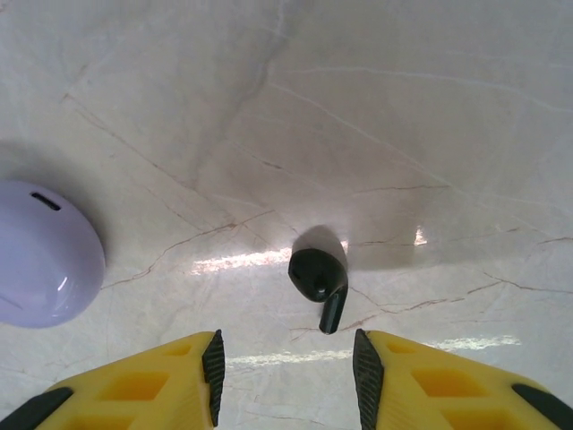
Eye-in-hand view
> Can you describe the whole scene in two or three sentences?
A yellow gripper with black fingertips reaches in from the bottom edge over a pale, shiny, marble-look surface with thin veins. A small black earbud lies near the middle, and a smooth, rounded lavender object is partly in view at the left. Bright reflections of light streak across the surface.
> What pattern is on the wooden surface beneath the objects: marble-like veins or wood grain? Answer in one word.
Marble-like
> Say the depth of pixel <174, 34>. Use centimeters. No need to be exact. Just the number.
9
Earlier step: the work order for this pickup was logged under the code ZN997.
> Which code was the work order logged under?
The work order was logged under ZN997.
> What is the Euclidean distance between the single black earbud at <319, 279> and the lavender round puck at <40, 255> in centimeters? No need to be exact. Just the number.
8
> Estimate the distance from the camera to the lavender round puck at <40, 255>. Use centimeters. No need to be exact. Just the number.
10
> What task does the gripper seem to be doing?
Probably picking up an earbud
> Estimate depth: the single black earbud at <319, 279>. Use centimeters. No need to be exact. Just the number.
10
